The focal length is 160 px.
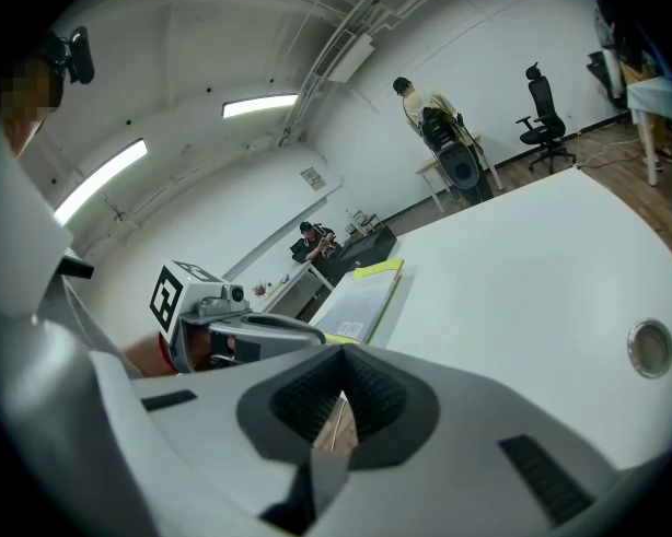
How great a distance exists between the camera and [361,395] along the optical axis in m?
0.080

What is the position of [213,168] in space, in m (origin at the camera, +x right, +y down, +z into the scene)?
(-2.179, -1.737, 2.277)

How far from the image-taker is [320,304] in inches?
112.12

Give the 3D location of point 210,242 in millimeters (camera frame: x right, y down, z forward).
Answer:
(-2013, -407, 2287)

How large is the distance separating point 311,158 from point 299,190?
1.120m

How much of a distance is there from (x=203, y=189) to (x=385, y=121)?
11.522 feet

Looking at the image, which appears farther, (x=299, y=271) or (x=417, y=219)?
(x=417, y=219)

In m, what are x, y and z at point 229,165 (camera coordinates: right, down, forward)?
(-2.050, -1.934, 2.527)

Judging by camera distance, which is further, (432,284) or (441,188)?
(441,188)

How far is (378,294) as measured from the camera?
374 millimetres

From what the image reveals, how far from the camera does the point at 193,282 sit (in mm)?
144

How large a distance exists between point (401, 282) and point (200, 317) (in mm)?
415

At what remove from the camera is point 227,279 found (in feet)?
8.004

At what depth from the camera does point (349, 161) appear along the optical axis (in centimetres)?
339.6

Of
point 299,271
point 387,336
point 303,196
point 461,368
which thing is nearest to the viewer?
point 461,368

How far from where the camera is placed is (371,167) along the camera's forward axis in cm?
322.1

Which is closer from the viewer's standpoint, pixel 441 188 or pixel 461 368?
pixel 461 368

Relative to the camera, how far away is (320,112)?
281.4 centimetres

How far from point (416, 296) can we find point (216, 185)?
3.456 m

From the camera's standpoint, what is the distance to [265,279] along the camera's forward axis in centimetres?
277.0

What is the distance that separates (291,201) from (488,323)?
137.78 inches

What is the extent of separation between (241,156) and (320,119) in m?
1.952

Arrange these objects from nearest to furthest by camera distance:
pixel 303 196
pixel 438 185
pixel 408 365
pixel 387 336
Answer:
1. pixel 408 365
2. pixel 387 336
3. pixel 438 185
4. pixel 303 196
